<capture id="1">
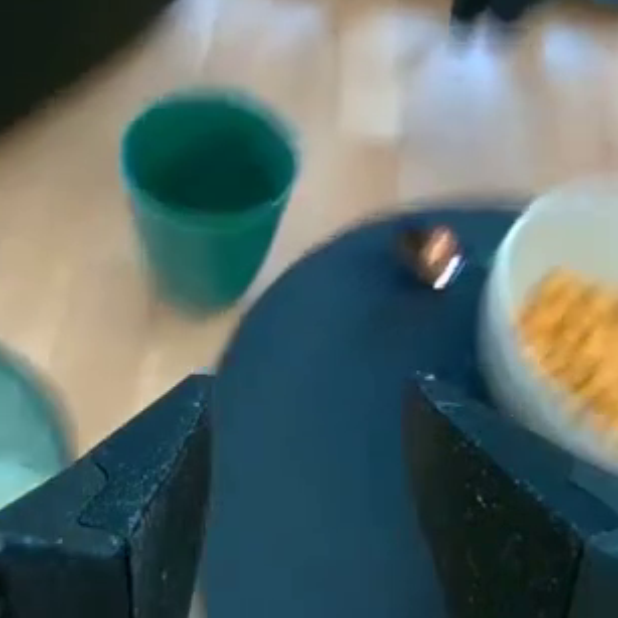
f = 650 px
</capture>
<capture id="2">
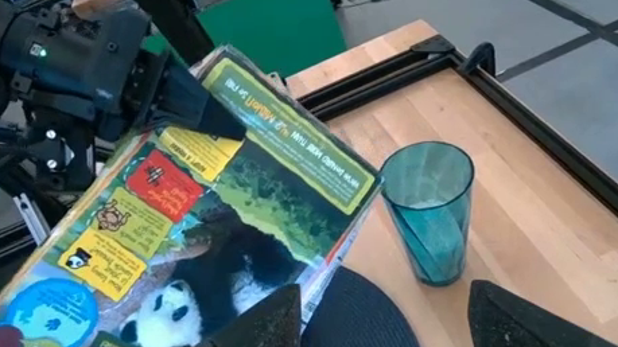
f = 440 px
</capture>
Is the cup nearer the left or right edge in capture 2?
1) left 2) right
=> 2)
